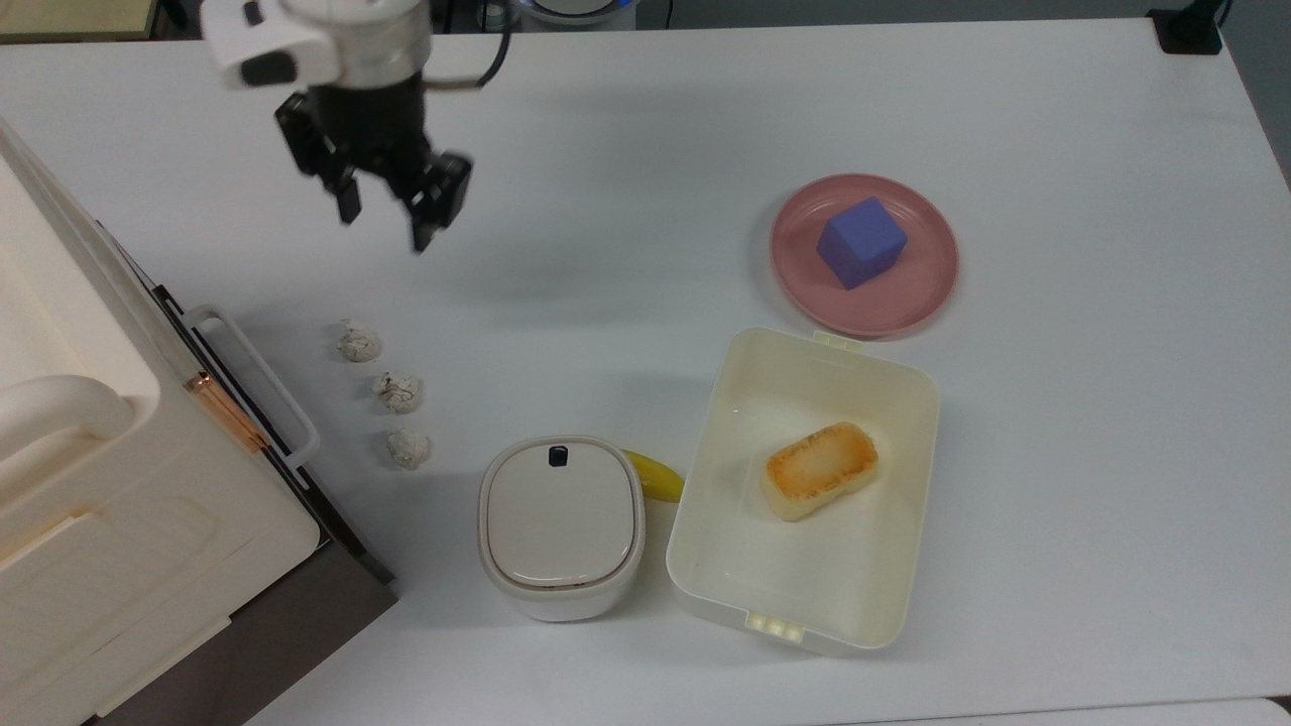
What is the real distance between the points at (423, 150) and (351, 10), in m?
0.133
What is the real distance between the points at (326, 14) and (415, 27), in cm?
5.1
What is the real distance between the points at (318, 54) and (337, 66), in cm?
1.2
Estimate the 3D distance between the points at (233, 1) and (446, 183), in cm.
16.4
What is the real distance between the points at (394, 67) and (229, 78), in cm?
9.1
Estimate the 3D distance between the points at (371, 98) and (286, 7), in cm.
7.0
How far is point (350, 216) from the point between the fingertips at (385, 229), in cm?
2.9
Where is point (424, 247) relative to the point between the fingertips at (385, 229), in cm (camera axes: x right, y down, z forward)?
3.3, 1.6, -1.3
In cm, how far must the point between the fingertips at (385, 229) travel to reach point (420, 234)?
4.1
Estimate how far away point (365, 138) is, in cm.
57.6
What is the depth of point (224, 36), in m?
0.504
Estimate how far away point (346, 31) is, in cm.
50.1
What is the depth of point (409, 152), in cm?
60.7
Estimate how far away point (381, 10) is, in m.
0.498
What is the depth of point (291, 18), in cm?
50.3
